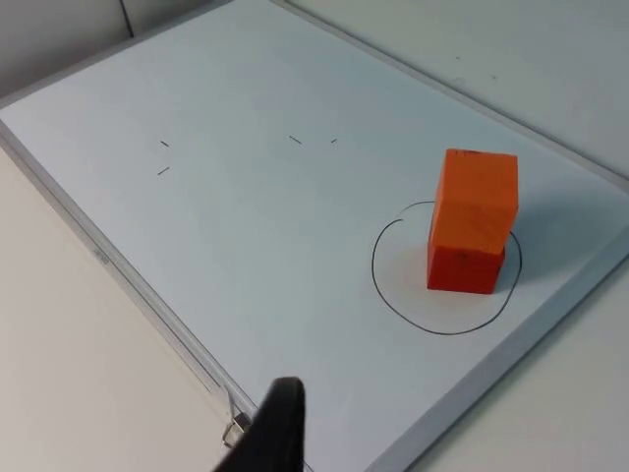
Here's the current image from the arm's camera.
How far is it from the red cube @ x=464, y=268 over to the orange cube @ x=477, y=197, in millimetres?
Approximately 70 mm
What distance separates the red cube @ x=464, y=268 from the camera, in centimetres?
Approximately 45 cm
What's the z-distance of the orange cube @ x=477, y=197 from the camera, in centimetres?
Approximately 40 cm
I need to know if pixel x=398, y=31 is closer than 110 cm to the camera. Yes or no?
Yes
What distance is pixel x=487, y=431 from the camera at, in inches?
Approximately 16 in
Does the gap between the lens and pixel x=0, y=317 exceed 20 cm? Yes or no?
Yes
